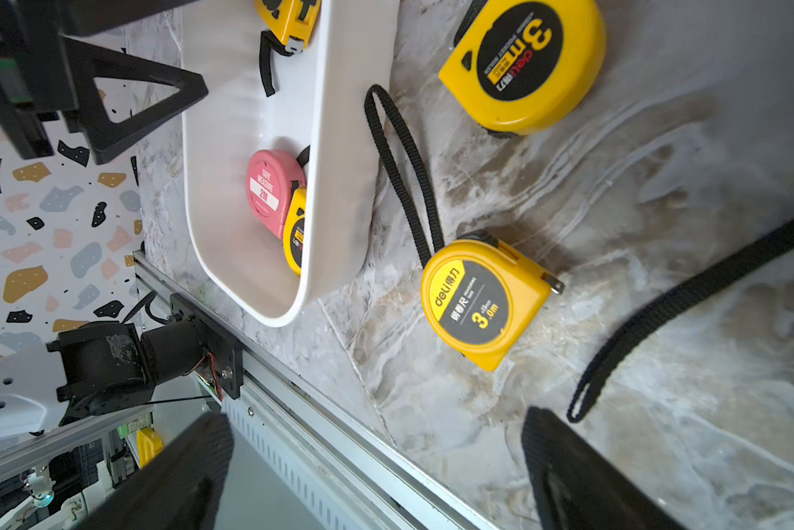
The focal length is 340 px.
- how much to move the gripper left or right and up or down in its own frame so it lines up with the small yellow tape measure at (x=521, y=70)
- Right: 5.6 centimeters, up: 8.2 centimeters.
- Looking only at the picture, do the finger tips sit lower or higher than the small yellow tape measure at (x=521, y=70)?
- Lower.
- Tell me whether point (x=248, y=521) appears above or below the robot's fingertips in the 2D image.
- Below.
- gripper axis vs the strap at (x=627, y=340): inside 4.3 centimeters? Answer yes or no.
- No.
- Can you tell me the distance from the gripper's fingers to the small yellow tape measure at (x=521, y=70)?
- About 13.2 centimeters.
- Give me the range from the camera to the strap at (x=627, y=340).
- About 14.2 centimeters.
